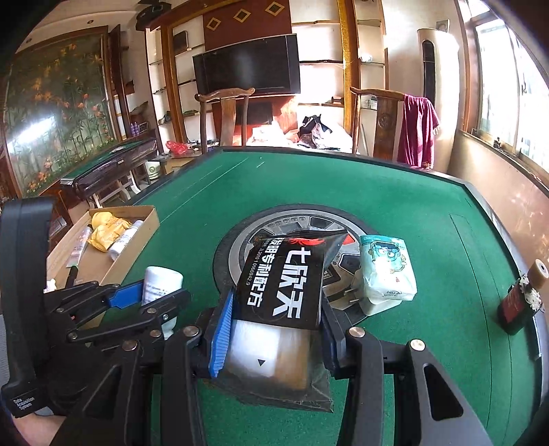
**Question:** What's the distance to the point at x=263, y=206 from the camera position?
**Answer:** Maybe 36.1 centimetres.

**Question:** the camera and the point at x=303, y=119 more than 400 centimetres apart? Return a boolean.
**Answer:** false

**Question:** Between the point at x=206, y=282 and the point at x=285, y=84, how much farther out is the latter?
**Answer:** The gap is 142.4 centimetres.

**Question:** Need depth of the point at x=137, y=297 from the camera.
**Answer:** The point at x=137, y=297 sits about 15.5 centimetres away.

